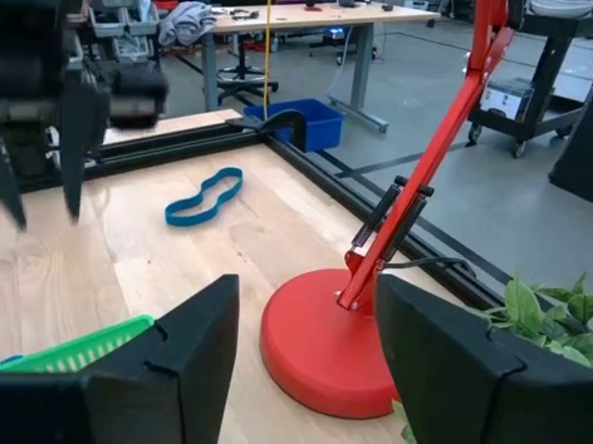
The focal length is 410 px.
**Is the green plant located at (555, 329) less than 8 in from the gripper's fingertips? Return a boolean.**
true

